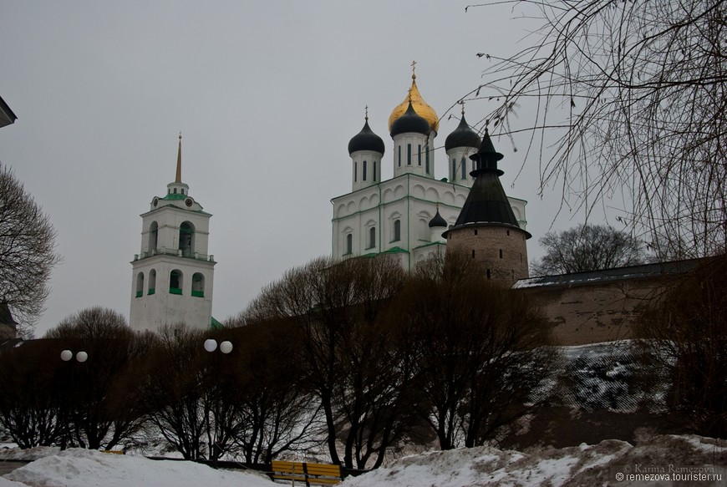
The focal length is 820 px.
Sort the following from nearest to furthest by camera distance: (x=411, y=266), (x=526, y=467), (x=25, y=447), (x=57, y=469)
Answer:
1. (x=526, y=467)
2. (x=57, y=469)
3. (x=25, y=447)
4. (x=411, y=266)

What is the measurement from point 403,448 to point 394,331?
162 inches

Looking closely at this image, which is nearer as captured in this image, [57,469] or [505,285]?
[57,469]

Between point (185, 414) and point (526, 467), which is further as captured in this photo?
point (185, 414)

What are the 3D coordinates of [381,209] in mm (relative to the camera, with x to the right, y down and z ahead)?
(1119, -2134, 50969)

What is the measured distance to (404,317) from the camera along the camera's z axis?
75.7ft

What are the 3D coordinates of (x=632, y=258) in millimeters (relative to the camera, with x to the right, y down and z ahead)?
(14394, 806, 43844)

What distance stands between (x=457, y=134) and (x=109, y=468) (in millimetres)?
38672

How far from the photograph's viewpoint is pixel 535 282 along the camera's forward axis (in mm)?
33531

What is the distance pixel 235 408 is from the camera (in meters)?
24.1

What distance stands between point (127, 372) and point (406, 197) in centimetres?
2526

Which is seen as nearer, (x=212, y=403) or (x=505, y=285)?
(x=212, y=403)

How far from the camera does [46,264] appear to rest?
23.4 m

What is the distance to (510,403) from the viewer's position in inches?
917

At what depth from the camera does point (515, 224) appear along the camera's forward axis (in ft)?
123

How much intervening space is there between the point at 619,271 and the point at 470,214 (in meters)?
8.08

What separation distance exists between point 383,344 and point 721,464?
16.4 metres

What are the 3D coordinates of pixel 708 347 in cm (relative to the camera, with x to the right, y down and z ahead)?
(204, 62, 484)

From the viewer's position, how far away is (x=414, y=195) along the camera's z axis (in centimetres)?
5019

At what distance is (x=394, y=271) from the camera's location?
25.9m

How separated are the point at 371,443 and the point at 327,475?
22.8ft

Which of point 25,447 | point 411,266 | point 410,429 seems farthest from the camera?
point 411,266

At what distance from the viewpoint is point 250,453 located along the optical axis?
76.8ft
